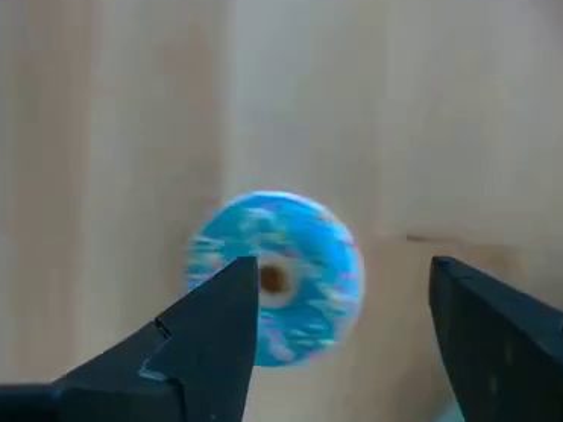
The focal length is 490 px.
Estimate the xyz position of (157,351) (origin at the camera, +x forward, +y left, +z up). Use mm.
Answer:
(66, 16, -18)

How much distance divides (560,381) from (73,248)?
139 millimetres

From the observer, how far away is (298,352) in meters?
0.132

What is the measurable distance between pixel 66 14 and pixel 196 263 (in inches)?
3.50

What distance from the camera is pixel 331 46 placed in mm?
146

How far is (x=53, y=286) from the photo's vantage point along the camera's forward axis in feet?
0.518

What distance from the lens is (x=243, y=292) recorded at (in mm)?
89

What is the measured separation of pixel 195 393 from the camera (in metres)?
0.063

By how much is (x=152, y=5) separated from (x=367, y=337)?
12.0cm

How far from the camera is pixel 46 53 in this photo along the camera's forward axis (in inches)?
6.18

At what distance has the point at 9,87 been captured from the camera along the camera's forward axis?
15.9 cm

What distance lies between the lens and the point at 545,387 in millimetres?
65

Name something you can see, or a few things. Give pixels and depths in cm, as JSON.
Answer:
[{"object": "small blue-iced donut", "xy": [273, 280], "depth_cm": 13.4}]

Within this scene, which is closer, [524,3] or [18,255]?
[524,3]

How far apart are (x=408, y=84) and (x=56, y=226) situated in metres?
0.116

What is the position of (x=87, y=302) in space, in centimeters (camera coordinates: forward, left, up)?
(15.7, 6.0, -2.8)
